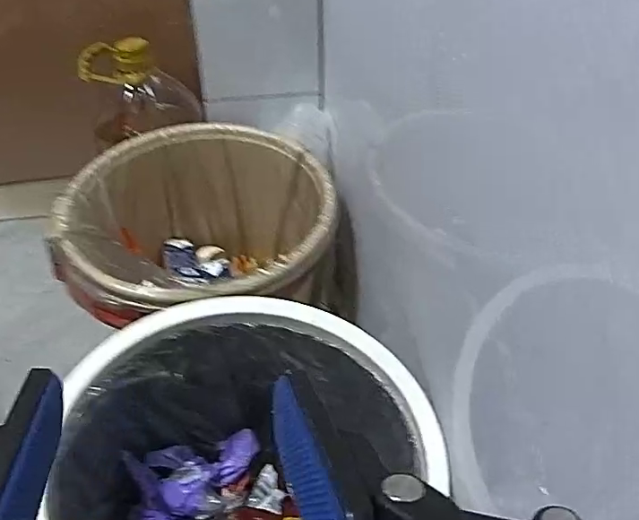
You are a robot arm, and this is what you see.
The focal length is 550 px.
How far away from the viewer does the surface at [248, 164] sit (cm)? 63.2 centimeters.
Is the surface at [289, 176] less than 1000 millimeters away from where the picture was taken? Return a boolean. True
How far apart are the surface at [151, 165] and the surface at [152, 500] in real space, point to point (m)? 0.379 meters.
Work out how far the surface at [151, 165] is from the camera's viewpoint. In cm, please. 60.5 centimeters.
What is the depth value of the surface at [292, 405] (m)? 0.109 meters.
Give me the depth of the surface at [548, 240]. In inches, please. 8.1 inches.
